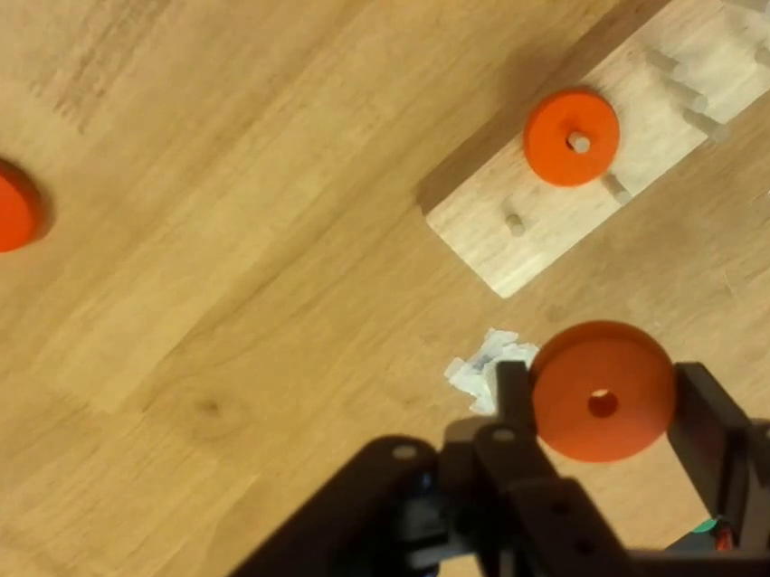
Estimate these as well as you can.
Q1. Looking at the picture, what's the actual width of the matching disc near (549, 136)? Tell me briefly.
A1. The physical width of the matching disc near (549, 136) comes out to 3.7 centimetres.

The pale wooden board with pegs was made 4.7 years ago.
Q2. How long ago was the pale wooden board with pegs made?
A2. 4.7 years ago

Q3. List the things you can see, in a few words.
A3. Orange discs, wooden peg board, torn white scrap, wooden tabletop, black gripper

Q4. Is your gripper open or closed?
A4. My gripper is closed around an object, with its jaws held apart by it.

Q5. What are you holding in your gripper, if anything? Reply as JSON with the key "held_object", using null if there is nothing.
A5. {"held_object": "orange disc with a hole in the centre"}

